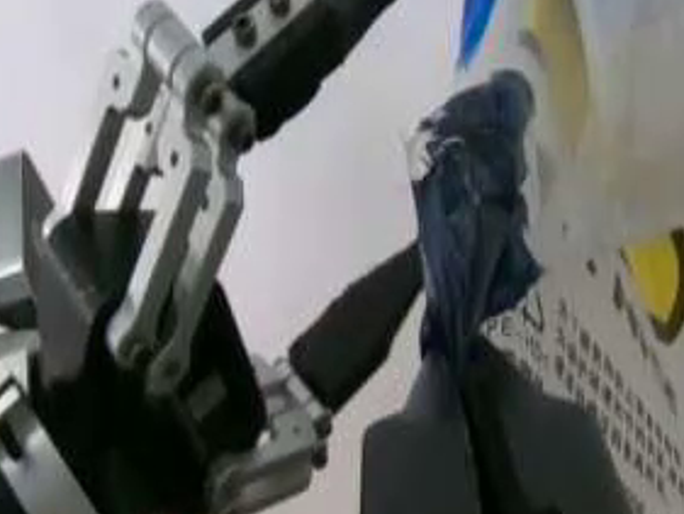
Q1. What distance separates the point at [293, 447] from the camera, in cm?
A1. 24.9 cm

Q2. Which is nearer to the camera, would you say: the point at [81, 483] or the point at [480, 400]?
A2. the point at [480, 400]

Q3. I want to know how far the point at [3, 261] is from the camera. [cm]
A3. 21.9 cm

